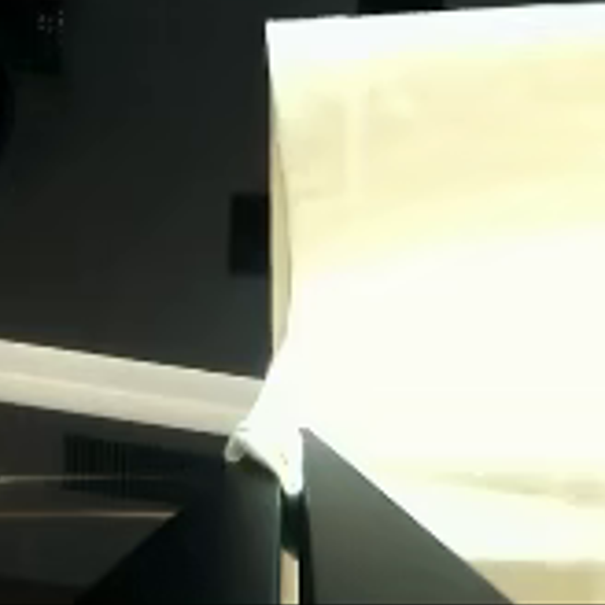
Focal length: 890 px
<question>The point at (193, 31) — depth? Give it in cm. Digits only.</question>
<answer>23.8</answer>
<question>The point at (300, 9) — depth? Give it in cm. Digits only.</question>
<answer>23.1</answer>
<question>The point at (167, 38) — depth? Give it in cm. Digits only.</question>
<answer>24.0</answer>
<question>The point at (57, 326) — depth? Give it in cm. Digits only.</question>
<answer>26.1</answer>
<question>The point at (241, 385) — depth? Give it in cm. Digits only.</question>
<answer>25.6</answer>
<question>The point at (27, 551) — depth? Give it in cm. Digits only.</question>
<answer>28.0</answer>
